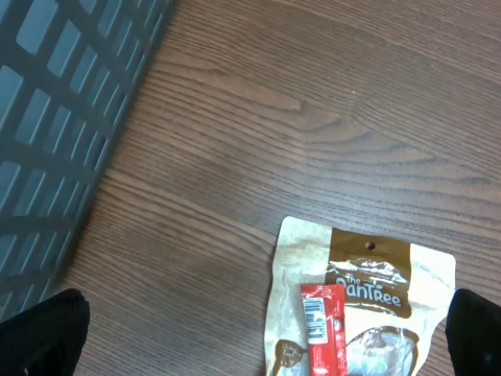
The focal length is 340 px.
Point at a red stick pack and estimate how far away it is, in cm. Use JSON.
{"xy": [321, 296], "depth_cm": 26.1}
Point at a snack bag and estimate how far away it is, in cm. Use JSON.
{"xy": [397, 276], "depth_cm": 27.7}
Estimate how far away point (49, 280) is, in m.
0.257
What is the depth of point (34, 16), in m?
0.144
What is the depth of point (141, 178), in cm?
29.7
